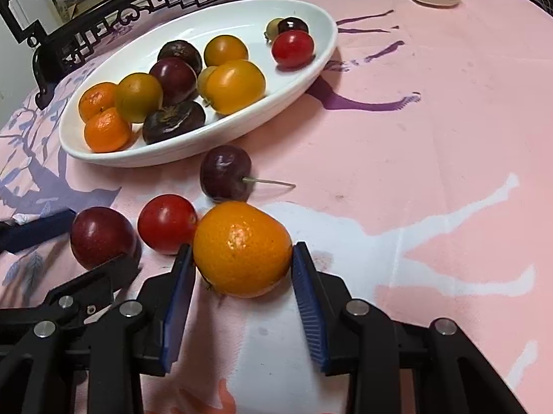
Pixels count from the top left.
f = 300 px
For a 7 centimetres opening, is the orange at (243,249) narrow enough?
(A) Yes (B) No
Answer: (A)
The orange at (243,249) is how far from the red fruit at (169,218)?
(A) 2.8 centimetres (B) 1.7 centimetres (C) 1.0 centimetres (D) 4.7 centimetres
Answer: (D)
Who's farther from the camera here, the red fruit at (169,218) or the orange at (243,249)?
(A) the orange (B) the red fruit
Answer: (B)
